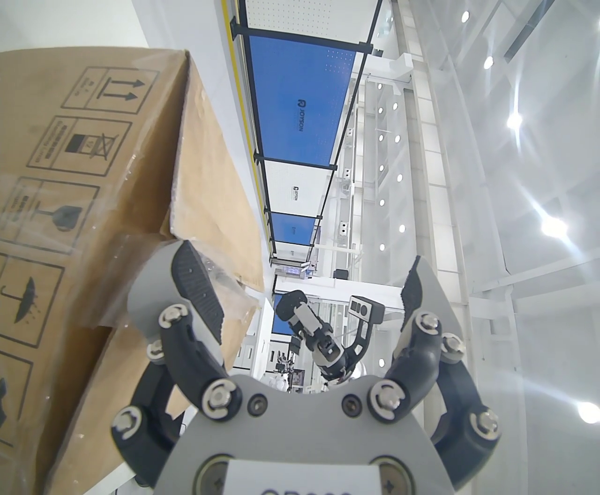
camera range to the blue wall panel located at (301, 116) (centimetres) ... 251
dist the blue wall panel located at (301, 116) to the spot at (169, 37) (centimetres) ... 163
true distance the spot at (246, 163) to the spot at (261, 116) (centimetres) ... 57
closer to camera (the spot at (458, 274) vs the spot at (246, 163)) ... spot at (246, 163)
